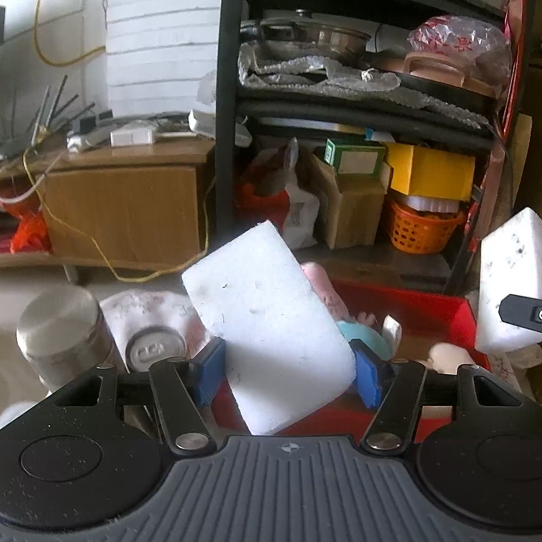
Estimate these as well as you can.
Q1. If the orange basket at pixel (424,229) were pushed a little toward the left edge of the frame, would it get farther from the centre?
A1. no

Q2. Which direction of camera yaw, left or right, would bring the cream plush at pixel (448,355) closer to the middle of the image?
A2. right

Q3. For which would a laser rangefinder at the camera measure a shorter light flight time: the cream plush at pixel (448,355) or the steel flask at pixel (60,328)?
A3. the steel flask

